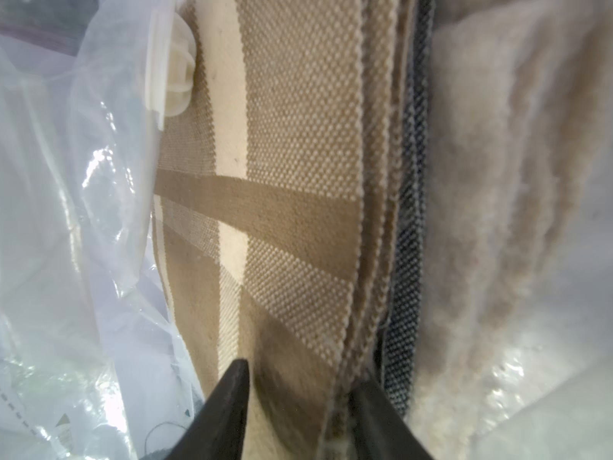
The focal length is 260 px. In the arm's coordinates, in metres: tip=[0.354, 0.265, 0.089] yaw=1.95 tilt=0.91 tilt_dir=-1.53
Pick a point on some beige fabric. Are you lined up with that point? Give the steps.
Beige fabric: at (524, 66)
Going straight down, the gripper lands at: (295, 373)
Error right in the image ≈ 0.048 m
Error up in the image ≈ 0.091 m
Image right, in the arm's axes = (cos(yaw), sin(yaw)) = (cos(1.95), sin(1.95)) = (-0.370, 0.929)
Image up, in the arm's axes = (-sin(yaw), cos(yaw)) = (-0.929, -0.370)
Move = error right × image right + error up × image up = 0.048 × (-0.370, 0.929) + 0.091 × (-0.929, -0.370) = (-0.102, 0.011) m
Target = tip + move = (0.354, 0.265) + (-0.102, 0.011) = (0.252, 0.276) m
Length of the move = √((-0.102)² + 0.011²) = 0.103 m
Lined up (within 0.02 m)? 0.103 ≥ 0.02, so no
